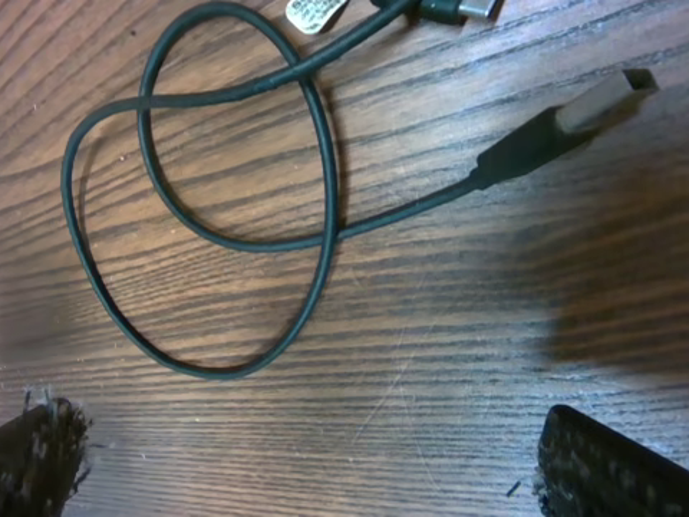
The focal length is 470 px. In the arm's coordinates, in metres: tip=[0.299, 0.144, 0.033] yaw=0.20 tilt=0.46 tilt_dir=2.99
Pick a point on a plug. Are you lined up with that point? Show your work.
Plug: pixel (569, 124)
Where the gripper would land: (382, 342)
Offset right in the image: about 0.039 m
Offset up in the image: about 0.060 m
Image right, in the arm's axes = (cos(yaw), sin(yaw)) = (cos(0.20), sin(0.20)) = (0.980, 0.199)
Image up, in the arm's axes = (-sin(yaw), cos(yaw)) = (-0.199, 0.980)
Move = offset right * image right + offset up * image up = 0.039 * (0.980, 0.199) + 0.060 * (-0.199, 0.980) = (0.026, 0.067) m
Goal = tip + move = (0.299, 0.144) + (0.026, 0.067) = (0.325, 0.211) m
Distance to move = sqrt(0.026^2 + 0.067^2) = 0.072 m
Lined up (within 0.02 m)? 0.072 >= 0.02, so no
